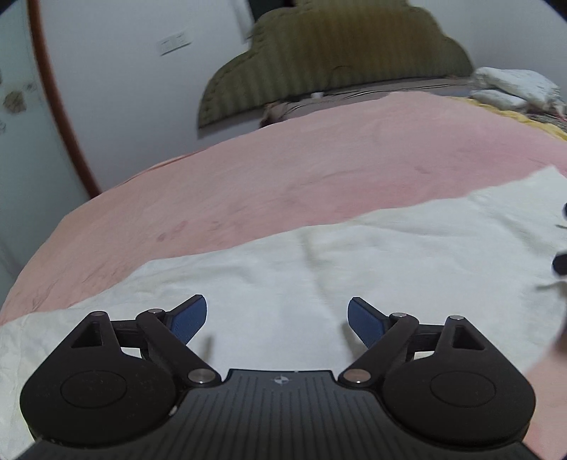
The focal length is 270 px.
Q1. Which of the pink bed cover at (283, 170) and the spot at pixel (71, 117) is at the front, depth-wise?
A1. Looks like the pink bed cover at (283, 170).

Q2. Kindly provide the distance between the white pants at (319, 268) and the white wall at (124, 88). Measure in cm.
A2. Straight line: 162.8 centimeters.

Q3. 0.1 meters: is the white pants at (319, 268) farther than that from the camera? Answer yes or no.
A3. Yes.

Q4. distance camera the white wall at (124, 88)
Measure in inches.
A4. It's roughly 46.5 inches from the lens.

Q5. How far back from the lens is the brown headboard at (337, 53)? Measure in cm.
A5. 129.9 centimeters.

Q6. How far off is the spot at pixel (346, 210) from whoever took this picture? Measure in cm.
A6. Estimated at 28.9 centimeters.

